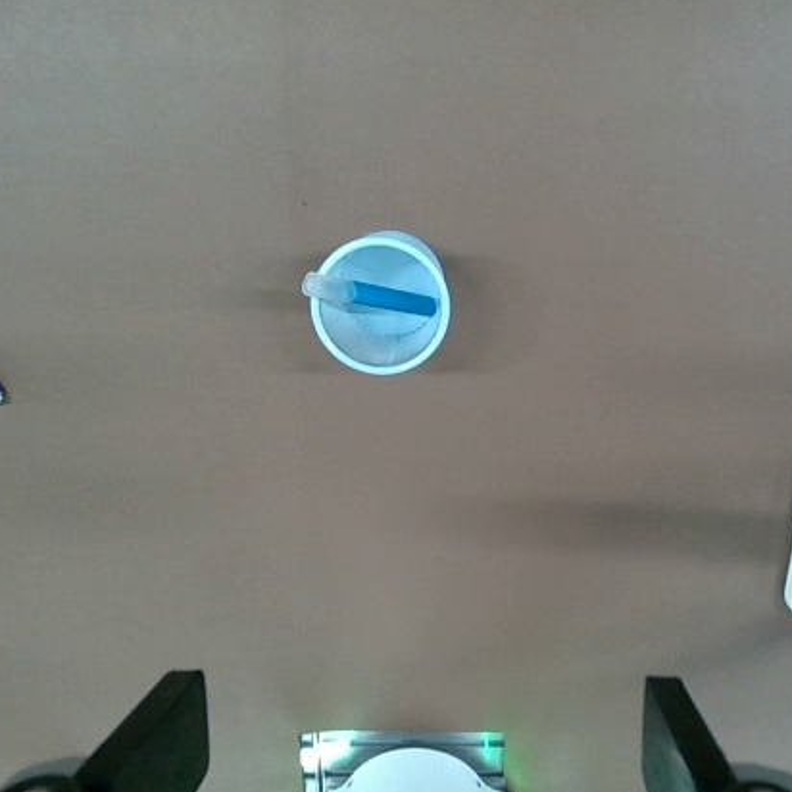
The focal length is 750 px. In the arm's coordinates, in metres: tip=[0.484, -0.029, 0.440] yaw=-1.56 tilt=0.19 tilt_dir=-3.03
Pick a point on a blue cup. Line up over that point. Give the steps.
Blue cup: at (381, 362)
Where the gripper would land: (450, 331)
Offset right in the image: about -0.047 m
Offset up in the image: about -0.007 m
Image right, in the arm's axes = (cos(yaw), sin(yaw)) = (cos(-1.56), sin(-1.56)) = (0.011, -1.000)
Image up, in the arm's axes = (-sin(yaw), cos(yaw)) = (1.000, 0.011)
Move = offset right * image right + offset up * image up = -0.047 * (0.011, -1.000) + (-0.007) * (1.000, 0.011) = (-0.008, 0.047) m
New position = tip + move = (0.484, -0.029) + (-0.008, 0.047) = (0.476, 0.018) m
Length of the move = sqrt((-0.008)^2 + 0.047^2) = 0.048 m
Lined up before the move (within 0.02 m)? 0.048 >= 0.02, so no
